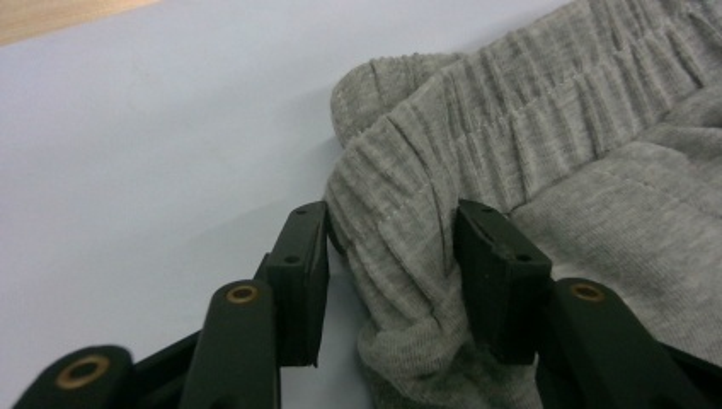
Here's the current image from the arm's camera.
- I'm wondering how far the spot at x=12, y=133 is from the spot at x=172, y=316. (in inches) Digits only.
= 3.6
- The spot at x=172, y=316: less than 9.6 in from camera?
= Yes
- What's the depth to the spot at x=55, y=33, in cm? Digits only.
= 14.8
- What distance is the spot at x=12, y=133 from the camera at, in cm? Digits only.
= 12.9
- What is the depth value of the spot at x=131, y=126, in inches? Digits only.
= 5.3
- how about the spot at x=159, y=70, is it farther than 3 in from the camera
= Yes
